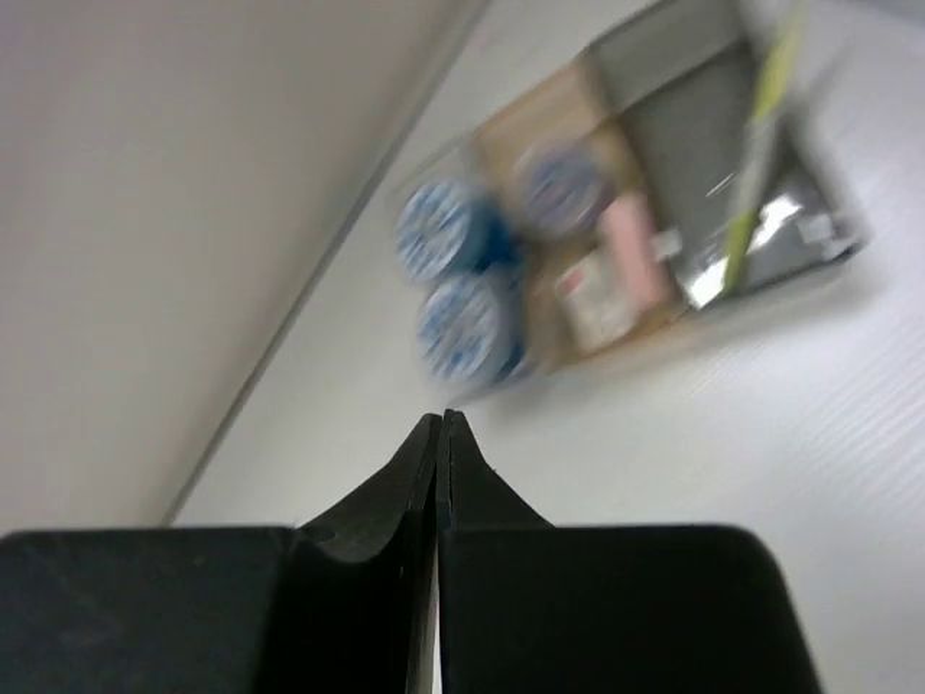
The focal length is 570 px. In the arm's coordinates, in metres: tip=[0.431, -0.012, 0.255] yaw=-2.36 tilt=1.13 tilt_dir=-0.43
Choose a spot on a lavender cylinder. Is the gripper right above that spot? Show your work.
Lavender cylinder: at (564, 190)
Going straight down, the gripper lands at: (692, 424)
Gap right in the image ≈ -0.046 m
Gap up in the image ≈ 0.135 m
Image right, in the arm's axes = (cos(yaw), sin(yaw)) = (cos(-2.36), sin(-2.36)) = (-0.710, -0.704)
Image up, in the arm's axes = (-sin(yaw), cos(yaw)) = (0.704, -0.710)
Move = gap right · image right + gap up · image up = -0.046 · (-0.710, -0.704) + 0.135 · (0.704, -0.710) = (0.128, -0.063) m
New position = tip + move = (0.431, -0.012) + (0.128, -0.063) = (0.559, -0.075) m
Distance to move = √(0.128² + (-0.063)²) = 0.143 m
Lined up (within 0.02 m)? 0.143 ≥ 0.02, so no
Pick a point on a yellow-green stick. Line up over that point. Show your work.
Yellow-green stick: at (759, 130)
Going straight down, the gripper lands at: (692, 424)
Gap right in the image ≈ 0.057 m
Gap up in the image ≈ 0.140 m
Image right, in the arm's axes = (cos(yaw), sin(yaw)) = (cos(-2.36), sin(-2.36)) = (-0.710, -0.704)
Image up, in the arm's axes = (-sin(yaw), cos(yaw)) = (0.704, -0.710)
Move = gap right · image right + gap up · image up = 0.057 · (-0.710, -0.704) + 0.140 · (0.704, -0.710) = (0.058, -0.140) m
New position = tip + move = (0.431, -0.012) + (0.058, -0.140) = (0.489, -0.152) m
Distance to move = √(0.058² + (-0.140)²) = 0.152 m
Lined up before moving (within 0.02 m)? 0.152 ≥ 0.02, so no
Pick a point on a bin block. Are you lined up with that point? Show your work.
Bin block: at (680, 87)
Going straight down, the gripper lands at: (692, 424)
Gap right in the image ≈ 0.011 m, ignoring height (the point only appears left of the landing spot because of the viewpoint)
Gap up in the image ≈ 0.201 m
Image right, in the arm's axes = (cos(yaw), sin(yaw)) = (cos(-2.36), sin(-2.36)) = (-0.710, -0.704)
Image up, in the arm's axes = (-sin(yaw), cos(yaw)) = (0.704, -0.710)
Move = gap right · image right + gap up · image up = 0.011 · (-0.710, -0.704) + 0.201 · (0.704, -0.710) = (0.134, -0.150) m
New position = tip + move = (0.431, -0.012) + (0.134, -0.150) = (0.565, -0.162) m
Distance to move = √(0.134² + (-0.150)²) = 0.201 m
Lined up (within 0.02 m)? 0.201 ≥ 0.02, so no
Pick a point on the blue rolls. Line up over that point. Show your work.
Blue rolls: at (441, 230)
Going straight down, the gripper lands at: (692, 424)
Gap right in the image ≈ -0.116 m
Gap up in the image ≈ 0.120 m
Image right, in the arm's axes = (cos(yaw), sin(yaw)) = (cos(-2.36), sin(-2.36)) = (-0.710, -0.704)
Image up, in the arm's axes = (-sin(yaw), cos(yaw)) = (0.704, -0.710)
Move = gap right · image right + gap up · image up = -0.116 · (-0.710, -0.704) + 0.120 · (0.704, -0.710) = (0.167, -0.004) m
New position = tip + move = (0.431, -0.012) + (0.167, -0.004) = (0.598, -0.016) m
Distance to move = √(0.167² + (-0.004)²) = 0.167 m
Lined up before moving (within 0.02 m)? 0.167 ≥ 0.02, so no
